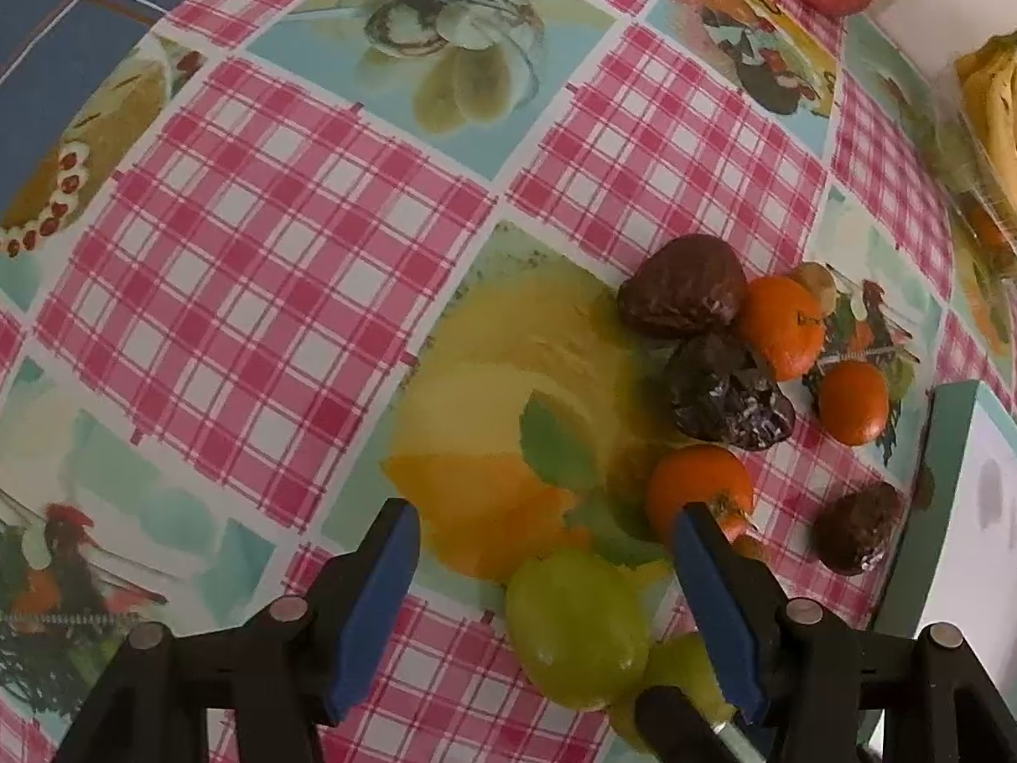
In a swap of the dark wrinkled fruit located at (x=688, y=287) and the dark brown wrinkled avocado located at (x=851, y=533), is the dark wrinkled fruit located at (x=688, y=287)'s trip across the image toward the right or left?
right

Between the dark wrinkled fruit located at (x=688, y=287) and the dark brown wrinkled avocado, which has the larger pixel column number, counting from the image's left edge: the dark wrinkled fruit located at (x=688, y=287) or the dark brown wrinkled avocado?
the dark brown wrinkled avocado

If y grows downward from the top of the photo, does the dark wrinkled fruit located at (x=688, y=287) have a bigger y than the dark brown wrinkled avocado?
no

